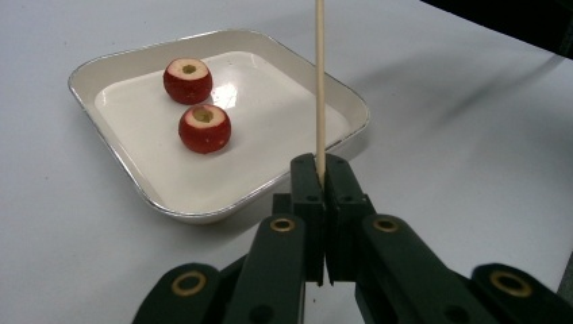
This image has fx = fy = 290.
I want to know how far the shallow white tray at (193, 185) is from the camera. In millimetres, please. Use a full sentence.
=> The depth of the shallow white tray at (193, 185) is 155 mm.
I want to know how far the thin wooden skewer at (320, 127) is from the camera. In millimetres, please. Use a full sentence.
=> The depth of the thin wooden skewer at (320, 127) is 91 mm.
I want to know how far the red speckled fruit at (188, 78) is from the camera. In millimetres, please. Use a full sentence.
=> The depth of the red speckled fruit at (188, 78) is 184 mm.
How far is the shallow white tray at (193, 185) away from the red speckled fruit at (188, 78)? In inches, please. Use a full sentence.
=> The actual distance between the shallow white tray at (193, 185) and the red speckled fruit at (188, 78) is close to 2.9 in.
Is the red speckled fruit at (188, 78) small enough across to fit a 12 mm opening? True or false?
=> False
